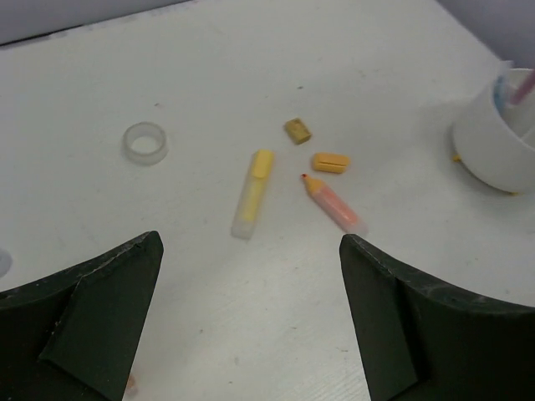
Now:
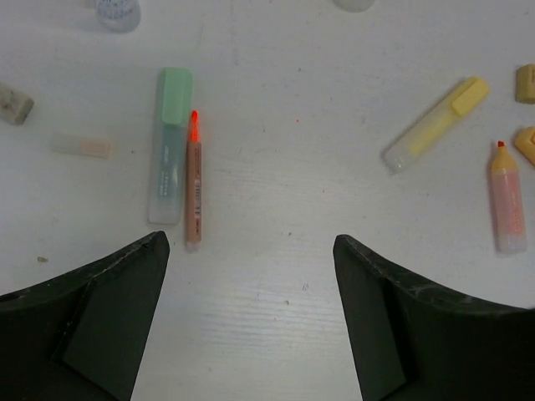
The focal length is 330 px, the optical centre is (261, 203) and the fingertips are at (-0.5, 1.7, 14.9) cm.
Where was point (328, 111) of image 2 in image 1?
[177, 231]
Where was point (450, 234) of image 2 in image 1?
[315, 251]
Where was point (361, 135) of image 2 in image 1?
[210, 231]
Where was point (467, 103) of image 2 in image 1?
[261, 168]
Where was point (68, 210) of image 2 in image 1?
out of view
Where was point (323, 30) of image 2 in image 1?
[144, 185]
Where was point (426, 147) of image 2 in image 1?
[256, 210]
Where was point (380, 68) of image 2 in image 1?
[196, 182]
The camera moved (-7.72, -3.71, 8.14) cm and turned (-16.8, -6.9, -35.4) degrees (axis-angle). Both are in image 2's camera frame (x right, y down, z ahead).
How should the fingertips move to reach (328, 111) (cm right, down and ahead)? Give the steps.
Match in image 1: (177, 231)
Lens distortion: small
With the camera's turn undone = (177, 231) rotated by (16.8, 6.9, 35.4) degrees = (243, 96)
Parallax in x = 243 - 328 = -85 px
Pixels from centre = 243 - 261 = -18 px
Depth = (focal length · move right - pixels from centre · move ahead) / parallax = (330 · (-7.72) - (-18) · 8.14) / (-85) = (-2547.6 - (-146.52)) / (-85) = -2401.08 / (-85) = 28.2 cm
Right of the camera = (x - centre x) · depth / focal length = (328 - 261) · 28.2 / 330 = 5.7 cm
Down from the camera = (y - centre y) · depth / focal length = (111 - 203) · 28.2 / 330 = -7.9 cm
Offset = (right, down, depth) - fingertips = (5.7, -7.9, 28.2) - (-0.5, 1.7, 14.9) = (6.2, -9.6, 13.3) cm
If I closed now, would that point be between the fingertips? no
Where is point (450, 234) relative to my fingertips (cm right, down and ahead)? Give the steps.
Match in image 1: (315, 251)
Lens distortion: small
With the camera's turn undone = (315, 251) rotated by (16.8, 6.9, 35.4) degrees = (344, 194)
Parallax in x = 344 - 450 = -106 px
Pixels from centre = 344 - 261 = 83 px
Depth = (focal length · move right - pixels from centre · move ahead) / parallax = (330 · (-7.72) - 83 · 8.14) / (-106) = (-2547.6 - 675.62) / (-106) = -3223.22 / (-106) = 30.4 cm
Right of the camera ≈ 17.7 cm
Down from the camera ≈ 2.9 cm
Offset = (right, down, depth) - fingertips = (17.7, 2.9, 30.4) - (-0.5, 1.7, 14.9) = (18.2, 1.2, 15.5) cm
If I closed now, would that point be between the fingertips? no
